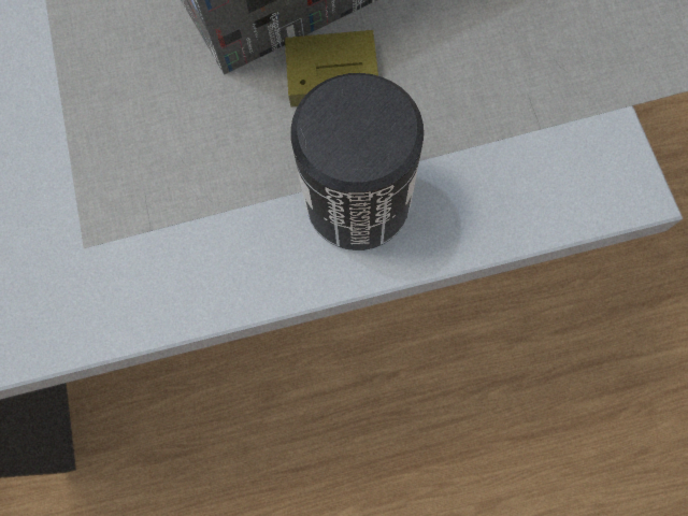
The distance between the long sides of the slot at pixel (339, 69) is 0.8 centimeters.
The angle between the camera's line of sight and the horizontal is 73°.
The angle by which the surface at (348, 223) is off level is 90°.
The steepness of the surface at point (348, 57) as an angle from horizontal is 1°.
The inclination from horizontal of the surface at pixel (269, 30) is 90°.
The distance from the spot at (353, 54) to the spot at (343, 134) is 15.0 centimeters.
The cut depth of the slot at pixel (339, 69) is 0.3 centimeters.
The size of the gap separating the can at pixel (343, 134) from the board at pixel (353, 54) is 4.6 centimeters.
